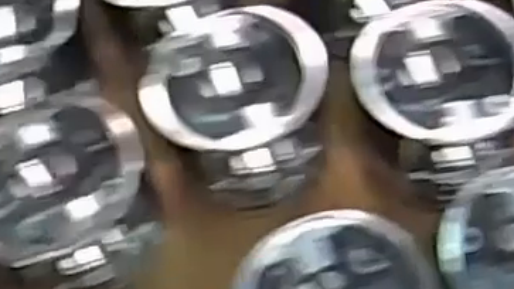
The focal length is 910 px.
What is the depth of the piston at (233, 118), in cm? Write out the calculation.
Opposite edges: (240, 6), (240, 206)
Actual size: about 14.1 cm
Size in the image = 206 - 6 = 200 px
Depth = focal length * actual size / size in the image = 910 * 14.1 / 200 = 64.2 cm
